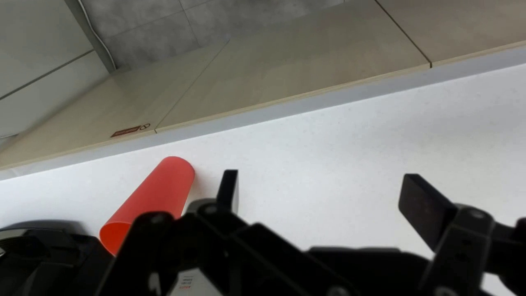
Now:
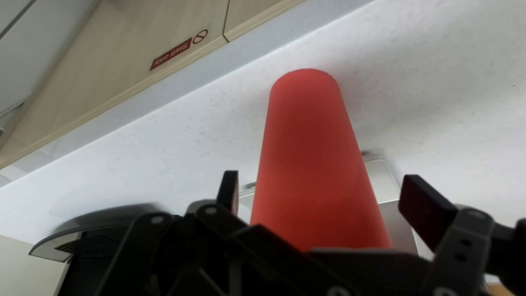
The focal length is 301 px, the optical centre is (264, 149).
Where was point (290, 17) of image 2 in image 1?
[177, 131]
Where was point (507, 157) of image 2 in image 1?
[295, 236]
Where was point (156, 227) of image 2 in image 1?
on the gripper
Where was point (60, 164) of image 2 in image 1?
[30, 178]
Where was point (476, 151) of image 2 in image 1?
[276, 227]
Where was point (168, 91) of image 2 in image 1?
[110, 151]
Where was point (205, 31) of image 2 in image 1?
[149, 124]
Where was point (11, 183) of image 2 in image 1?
out of view
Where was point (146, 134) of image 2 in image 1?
[90, 171]
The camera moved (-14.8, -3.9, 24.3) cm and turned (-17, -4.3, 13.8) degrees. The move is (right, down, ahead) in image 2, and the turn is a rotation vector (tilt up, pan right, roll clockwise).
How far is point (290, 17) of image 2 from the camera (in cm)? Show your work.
In image 1: (177, 131)
Lens distortion: small
Without the rotation = (177, 131) rotated by (17, 4.3, -13.8) degrees = (184, 59)
Disparity in x = 184 − 290 = -106 px
Pixels from centre = 184 − 264 = -80 px
Depth = (focal length × move right − pixels from centre × move ahead) ÷ disparity = (301 × (-14.8) − (-80) × 24.3) ÷ (-106) = (-4454.8 − (-1944)) ÷ (-106) = -2510.8 ÷ (-106) = 23.7 cm
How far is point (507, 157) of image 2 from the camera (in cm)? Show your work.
In image 1: (295, 236)
Lens distortion: small
Without the rotation = (295, 236) rotated by (17, 4.3, -13.8) degrees = (325, 133)
Disparity in x = 325 − 507 = -182 px
Pixels from centre = 325 − 264 = 61 px
Depth = (focal length × move right − pixels from centre × move ahead) ÷ disparity = (301 × (-14.8) − 61 × 24.3) ÷ (-182) = (-4454.8 − 1482.3) ÷ (-182) = -5937.1 ÷ (-182) = 32.6 cm
